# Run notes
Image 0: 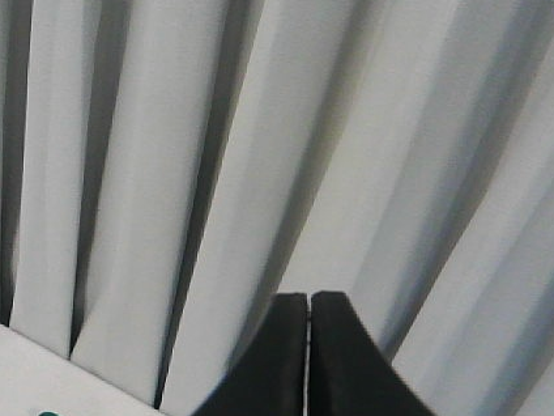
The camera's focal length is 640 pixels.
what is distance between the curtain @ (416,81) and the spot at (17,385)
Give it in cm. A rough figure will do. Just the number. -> 55
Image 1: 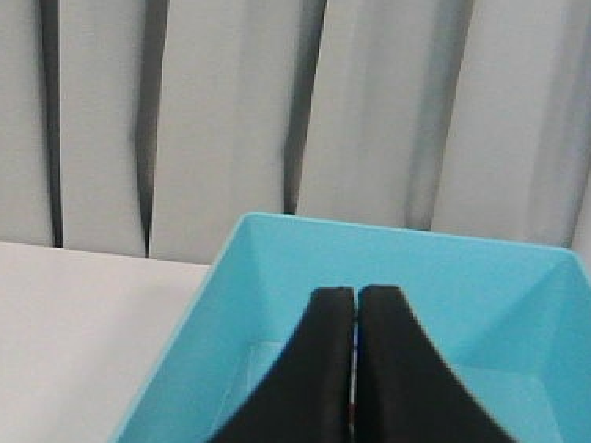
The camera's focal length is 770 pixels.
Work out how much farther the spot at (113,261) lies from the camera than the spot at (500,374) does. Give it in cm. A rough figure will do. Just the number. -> 14
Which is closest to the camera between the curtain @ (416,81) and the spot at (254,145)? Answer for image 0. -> curtain @ (416,81)
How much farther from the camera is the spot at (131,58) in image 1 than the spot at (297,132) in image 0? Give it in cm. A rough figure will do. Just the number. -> 8
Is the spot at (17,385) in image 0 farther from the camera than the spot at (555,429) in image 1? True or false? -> True
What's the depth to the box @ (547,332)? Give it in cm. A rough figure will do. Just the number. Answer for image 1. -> 55
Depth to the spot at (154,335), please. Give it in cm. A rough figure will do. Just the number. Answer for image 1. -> 60
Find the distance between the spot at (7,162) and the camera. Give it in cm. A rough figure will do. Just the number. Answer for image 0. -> 72
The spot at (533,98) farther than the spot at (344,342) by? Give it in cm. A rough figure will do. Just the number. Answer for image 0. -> 39
